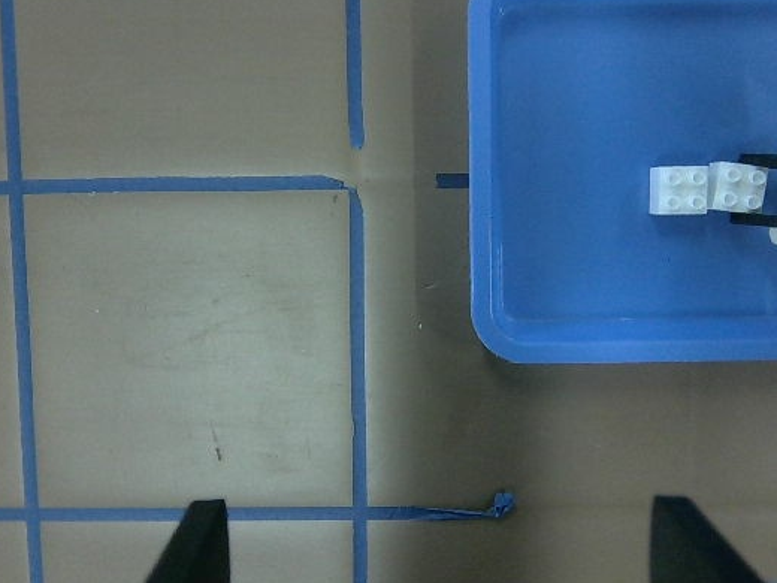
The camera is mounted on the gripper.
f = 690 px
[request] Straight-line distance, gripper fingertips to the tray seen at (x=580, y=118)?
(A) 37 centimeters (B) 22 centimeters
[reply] A
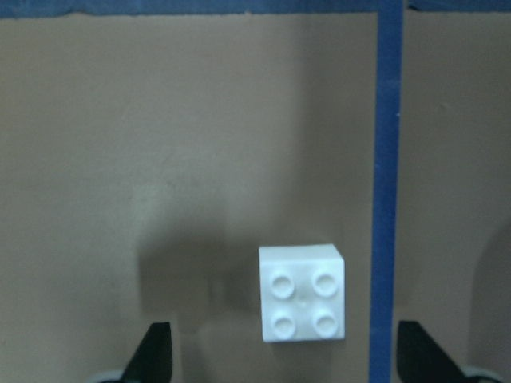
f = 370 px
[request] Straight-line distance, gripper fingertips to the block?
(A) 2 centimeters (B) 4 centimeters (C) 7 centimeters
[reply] A
